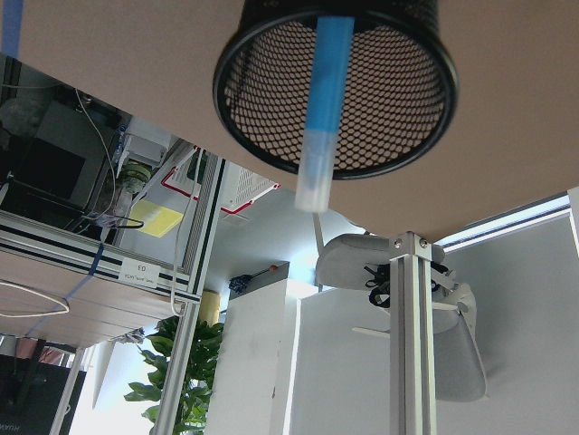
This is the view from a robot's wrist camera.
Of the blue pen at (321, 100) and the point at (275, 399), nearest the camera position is the blue pen at (321, 100).
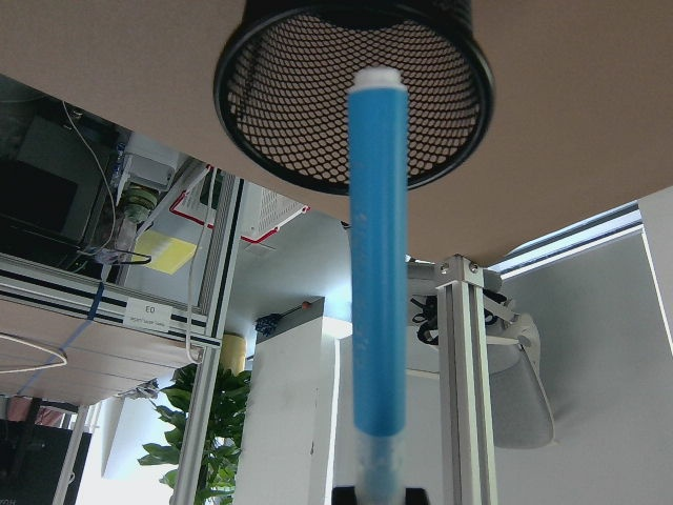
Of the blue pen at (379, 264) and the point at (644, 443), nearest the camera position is the blue pen at (379, 264).
